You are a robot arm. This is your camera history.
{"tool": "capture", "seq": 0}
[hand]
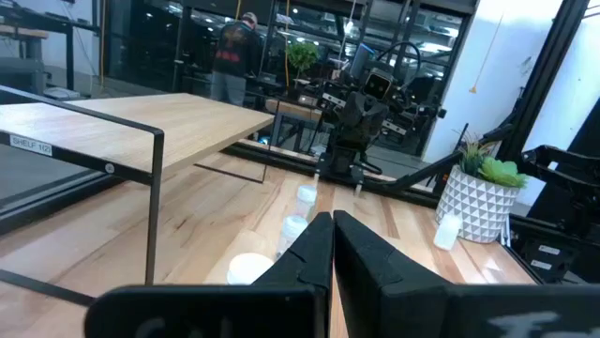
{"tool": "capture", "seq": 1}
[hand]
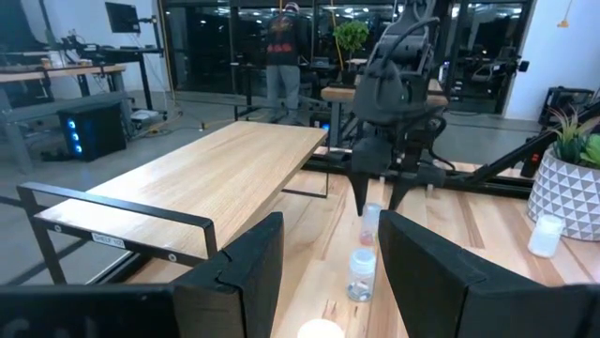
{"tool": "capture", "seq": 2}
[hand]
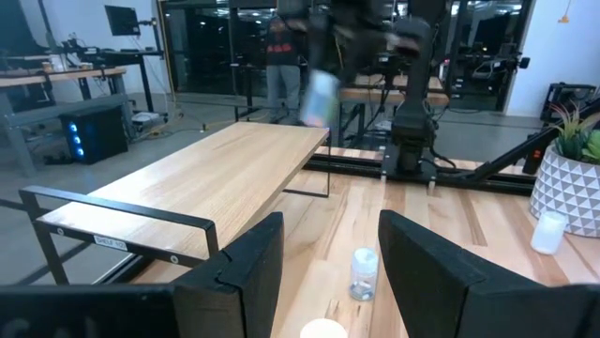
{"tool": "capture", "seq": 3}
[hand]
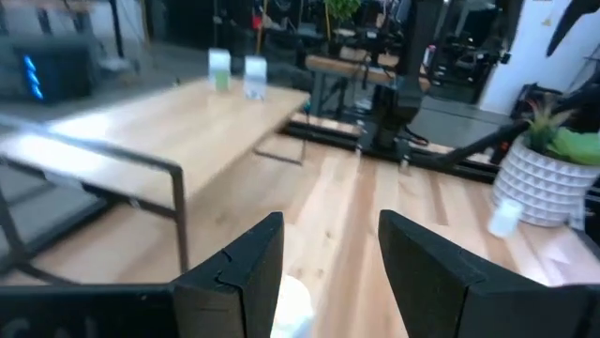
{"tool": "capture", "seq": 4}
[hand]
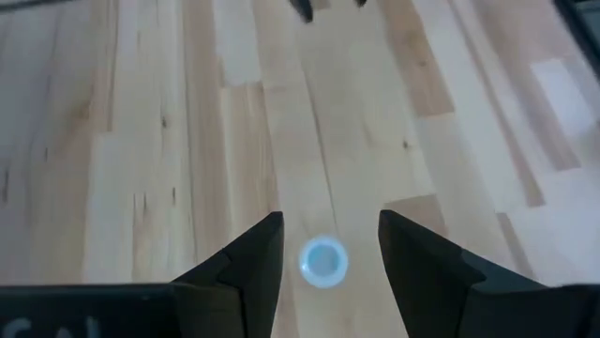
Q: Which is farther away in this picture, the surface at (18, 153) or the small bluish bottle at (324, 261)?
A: the surface at (18, 153)
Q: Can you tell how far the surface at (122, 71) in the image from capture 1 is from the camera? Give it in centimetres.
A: about 346 centimeters
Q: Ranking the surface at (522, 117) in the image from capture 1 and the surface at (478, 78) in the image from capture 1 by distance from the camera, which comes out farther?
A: the surface at (522, 117) in the image from capture 1
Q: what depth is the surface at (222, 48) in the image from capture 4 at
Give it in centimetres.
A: about 33 centimeters
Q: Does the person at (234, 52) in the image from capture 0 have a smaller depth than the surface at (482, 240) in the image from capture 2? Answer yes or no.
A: no
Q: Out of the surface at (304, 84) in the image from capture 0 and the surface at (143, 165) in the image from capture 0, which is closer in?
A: the surface at (143, 165) in the image from capture 0
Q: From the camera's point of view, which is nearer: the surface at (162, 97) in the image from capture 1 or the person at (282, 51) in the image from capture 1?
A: the person at (282, 51) in the image from capture 1
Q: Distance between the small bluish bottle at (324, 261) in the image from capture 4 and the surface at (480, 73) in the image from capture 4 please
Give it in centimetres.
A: about 25 centimeters
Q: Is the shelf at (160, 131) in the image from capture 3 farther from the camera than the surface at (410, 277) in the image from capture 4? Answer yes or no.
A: yes
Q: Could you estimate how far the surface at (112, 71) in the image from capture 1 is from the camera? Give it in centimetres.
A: about 340 centimeters
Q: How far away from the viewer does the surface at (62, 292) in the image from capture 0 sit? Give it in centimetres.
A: about 28 centimeters
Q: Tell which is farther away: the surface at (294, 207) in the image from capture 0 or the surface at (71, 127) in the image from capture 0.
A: the surface at (294, 207) in the image from capture 0
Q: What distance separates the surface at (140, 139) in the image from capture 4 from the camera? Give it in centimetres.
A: about 29 centimeters
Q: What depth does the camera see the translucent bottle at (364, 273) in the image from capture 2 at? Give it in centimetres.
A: about 37 centimeters
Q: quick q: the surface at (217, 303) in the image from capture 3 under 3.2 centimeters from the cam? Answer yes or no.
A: no
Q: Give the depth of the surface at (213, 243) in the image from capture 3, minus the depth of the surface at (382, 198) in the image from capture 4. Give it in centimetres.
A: 14 centimeters
